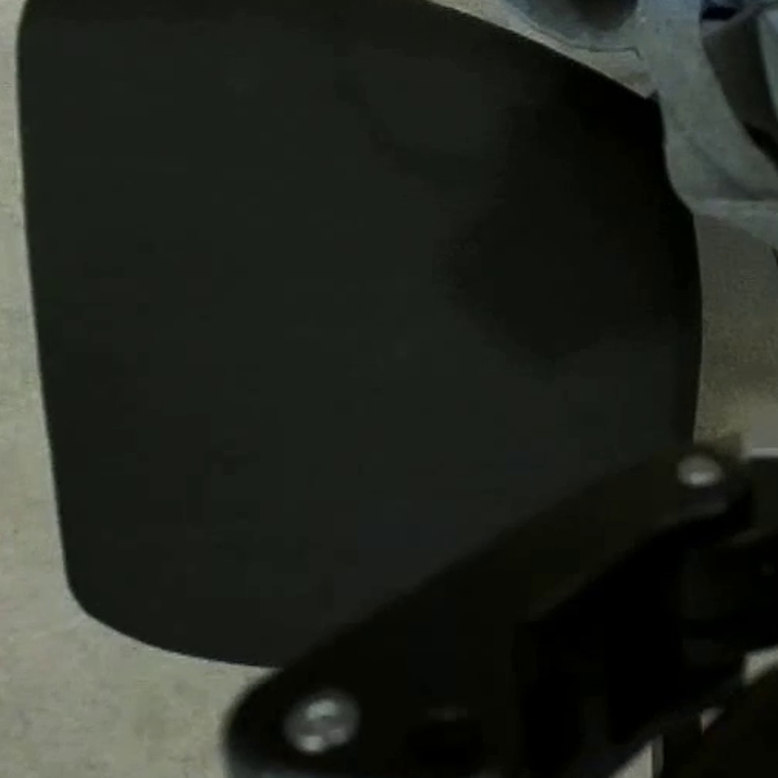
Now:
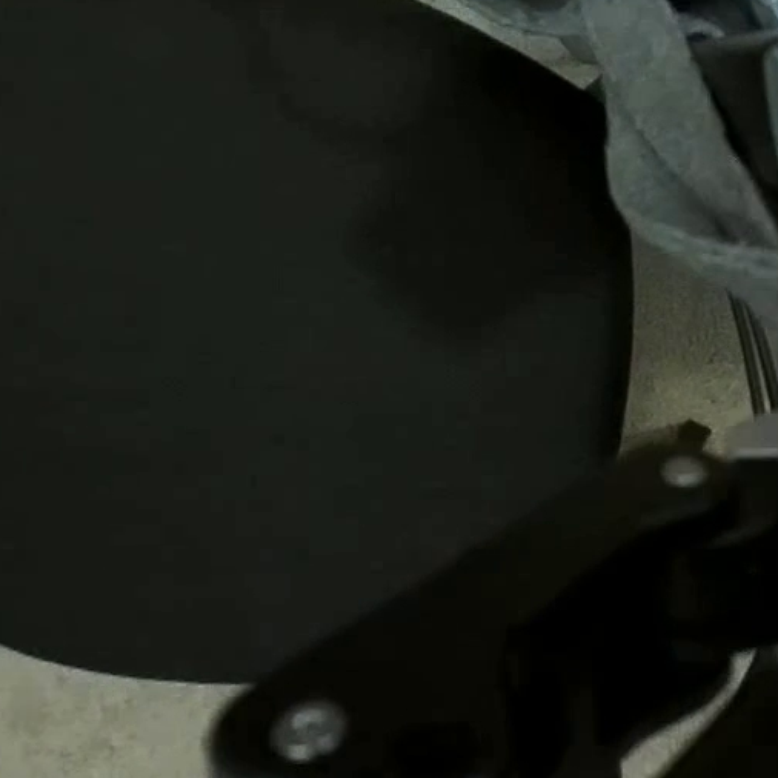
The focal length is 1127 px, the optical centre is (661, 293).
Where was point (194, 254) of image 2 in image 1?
[291, 268]
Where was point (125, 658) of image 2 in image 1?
[239, 649]
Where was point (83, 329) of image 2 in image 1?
[194, 341]
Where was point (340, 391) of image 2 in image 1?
[428, 391]
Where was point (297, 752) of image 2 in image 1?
on the gripper
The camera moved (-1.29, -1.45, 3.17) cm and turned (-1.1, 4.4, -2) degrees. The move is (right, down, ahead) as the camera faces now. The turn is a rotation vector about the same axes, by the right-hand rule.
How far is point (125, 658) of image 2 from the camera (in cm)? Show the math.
Same point in image 1: (239, 649)
Lens distortion: small
Without the rotation = (239, 649) rotated by (1.1, -4.4, 2) degrees = (128, 620)
Parallax in y = 620 − 658 = -38 px
Pixels from centre = 620 − 293 = 327 px
Depth = (focal length × move down − pixels from centre × move ahead) / parallax = (1127 × (-1.45) − 327 × 3.17) / (-38) = (-1634.15 − 1036.59) / (-38) = -2670.74 / (-38) = 70.3 cm
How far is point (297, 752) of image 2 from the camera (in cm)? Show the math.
Same point in image 1: it moves with the camera, so can't triangulate
Estimated depth ≈ 8.3 cm
